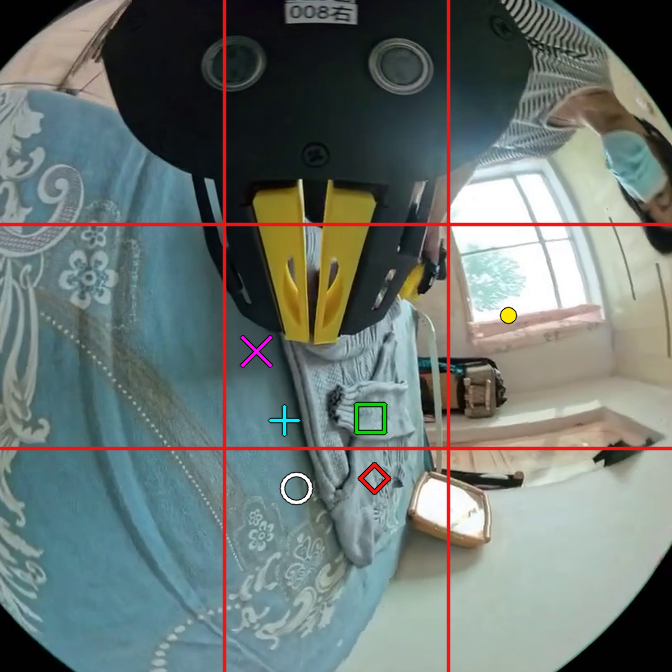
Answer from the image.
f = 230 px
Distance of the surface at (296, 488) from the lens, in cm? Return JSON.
{"value_cm": 23}

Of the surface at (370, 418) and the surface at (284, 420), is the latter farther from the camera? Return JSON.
{"value": false}

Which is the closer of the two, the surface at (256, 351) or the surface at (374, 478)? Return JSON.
{"value": "surface at (256, 351)"}

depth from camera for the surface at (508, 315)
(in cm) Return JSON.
{"value_cm": 259}

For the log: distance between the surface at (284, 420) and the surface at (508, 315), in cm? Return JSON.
{"value_cm": 334}

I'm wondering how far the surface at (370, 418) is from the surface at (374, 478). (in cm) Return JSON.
{"value_cm": 13}

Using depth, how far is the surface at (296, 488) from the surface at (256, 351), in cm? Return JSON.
{"value_cm": 16}

